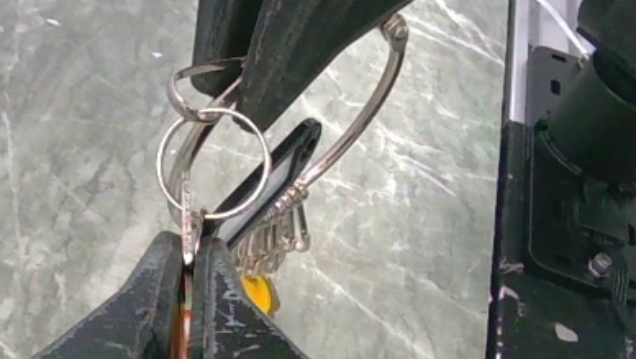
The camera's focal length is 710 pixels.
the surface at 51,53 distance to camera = 39 cm
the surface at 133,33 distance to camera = 42 cm
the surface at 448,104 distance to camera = 45 cm
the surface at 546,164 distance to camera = 42 cm
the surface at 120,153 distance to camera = 36 cm
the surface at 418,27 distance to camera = 51 cm
